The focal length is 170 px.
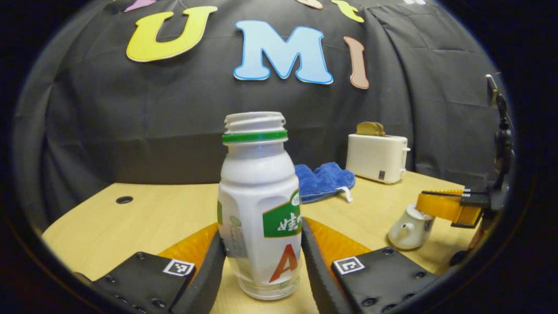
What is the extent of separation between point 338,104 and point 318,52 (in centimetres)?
25.7

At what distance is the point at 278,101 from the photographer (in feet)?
1.757

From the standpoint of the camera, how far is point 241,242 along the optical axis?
8.9 cm

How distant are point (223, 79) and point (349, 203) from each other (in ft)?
1.827

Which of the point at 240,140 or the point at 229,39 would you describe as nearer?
the point at 240,140

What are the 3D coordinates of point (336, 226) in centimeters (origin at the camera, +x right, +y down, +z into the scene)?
(12.2, 16.3, 30.9)

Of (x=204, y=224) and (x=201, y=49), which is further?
(x=201, y=49)

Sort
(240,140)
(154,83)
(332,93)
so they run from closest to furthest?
1. (240,140)
2. (154,83)
3. (332,93)

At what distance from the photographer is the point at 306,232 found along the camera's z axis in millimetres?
113

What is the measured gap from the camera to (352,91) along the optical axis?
2.065ft

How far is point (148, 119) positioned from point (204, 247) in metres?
0.527

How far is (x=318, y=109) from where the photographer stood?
1.933 ft

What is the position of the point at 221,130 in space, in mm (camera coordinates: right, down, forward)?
(-177, -92, 496)

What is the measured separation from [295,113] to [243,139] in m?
0.514

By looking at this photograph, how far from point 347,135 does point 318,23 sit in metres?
0.597

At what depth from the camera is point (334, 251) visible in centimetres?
8.3

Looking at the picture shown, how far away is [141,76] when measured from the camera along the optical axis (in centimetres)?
36.0

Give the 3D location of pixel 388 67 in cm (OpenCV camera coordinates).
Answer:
(65.3, -55.8, 68.5)

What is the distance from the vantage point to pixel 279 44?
0.486 metres

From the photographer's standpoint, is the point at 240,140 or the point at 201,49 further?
the point at 201,49

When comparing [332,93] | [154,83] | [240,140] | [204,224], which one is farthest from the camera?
[332,93]

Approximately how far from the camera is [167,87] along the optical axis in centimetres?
40.6

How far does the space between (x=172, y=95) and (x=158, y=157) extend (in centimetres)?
23.4
